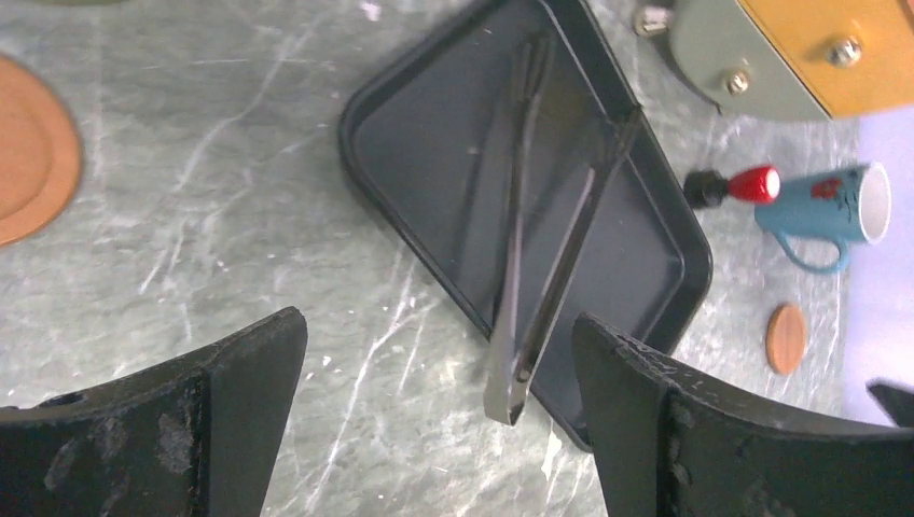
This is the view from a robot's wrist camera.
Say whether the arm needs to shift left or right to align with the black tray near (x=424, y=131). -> Left
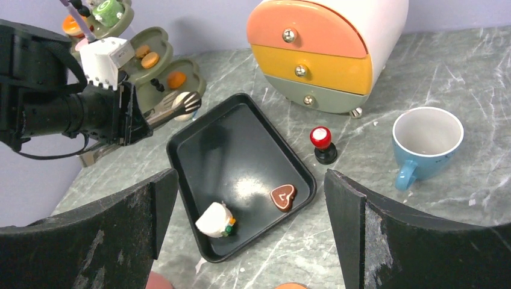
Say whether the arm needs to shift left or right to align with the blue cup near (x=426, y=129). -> Right
